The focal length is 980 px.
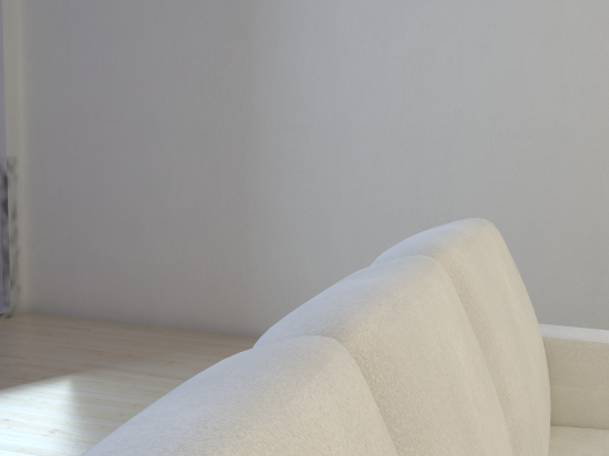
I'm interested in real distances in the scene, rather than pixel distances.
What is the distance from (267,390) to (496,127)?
3.33 m

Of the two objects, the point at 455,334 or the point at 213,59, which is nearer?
the point at 455,334

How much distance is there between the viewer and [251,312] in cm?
443

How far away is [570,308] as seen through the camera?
4.01m

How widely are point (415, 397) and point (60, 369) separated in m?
2.92

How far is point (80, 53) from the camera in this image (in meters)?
4.52

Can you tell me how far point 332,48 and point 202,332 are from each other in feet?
4.61

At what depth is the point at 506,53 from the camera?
13.0 feet

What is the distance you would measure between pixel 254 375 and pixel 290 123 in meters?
3.44

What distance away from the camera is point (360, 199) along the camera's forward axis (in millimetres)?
4211

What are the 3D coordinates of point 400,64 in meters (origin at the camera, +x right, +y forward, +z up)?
(0.39, 4.09, 0.67)

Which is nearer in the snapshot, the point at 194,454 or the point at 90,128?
the point at 194,454

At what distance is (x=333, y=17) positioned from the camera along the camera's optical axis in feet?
13.6

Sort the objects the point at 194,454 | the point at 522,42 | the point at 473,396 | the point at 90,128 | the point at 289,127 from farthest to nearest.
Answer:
the point at 90,128, the point at 289,127, the point at 522,42, the point at 473,396, the point at 194,454

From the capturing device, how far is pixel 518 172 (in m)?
4.00

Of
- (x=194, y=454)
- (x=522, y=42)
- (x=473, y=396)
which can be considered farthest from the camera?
(x=522, y=42)

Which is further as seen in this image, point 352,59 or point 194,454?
point 352,59

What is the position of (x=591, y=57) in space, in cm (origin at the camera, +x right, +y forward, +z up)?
(110, 387, 65)

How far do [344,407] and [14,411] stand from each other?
2654 millimetres

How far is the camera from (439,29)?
4.03 metres

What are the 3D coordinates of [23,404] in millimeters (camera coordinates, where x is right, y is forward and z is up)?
(-988, 3382, -621)

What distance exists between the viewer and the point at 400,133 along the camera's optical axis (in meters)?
4.13

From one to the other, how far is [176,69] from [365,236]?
1127mm
